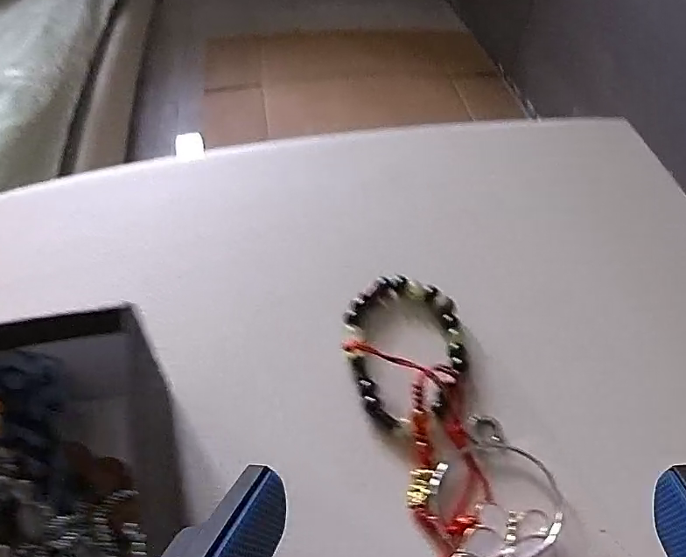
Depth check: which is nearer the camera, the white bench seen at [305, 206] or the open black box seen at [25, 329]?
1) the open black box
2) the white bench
1)
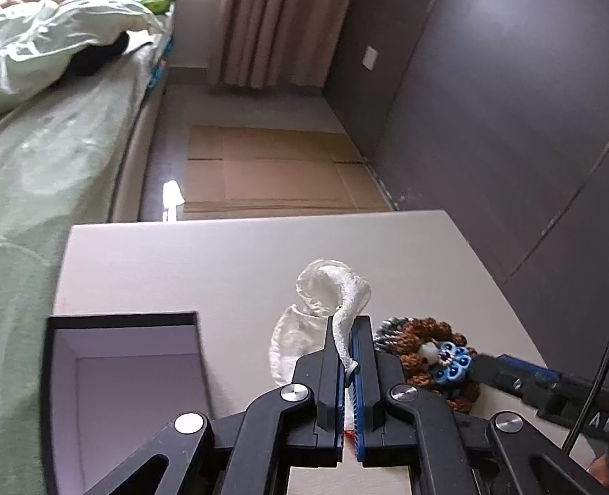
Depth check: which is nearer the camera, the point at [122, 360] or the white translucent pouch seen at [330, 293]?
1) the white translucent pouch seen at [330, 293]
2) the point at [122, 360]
1)
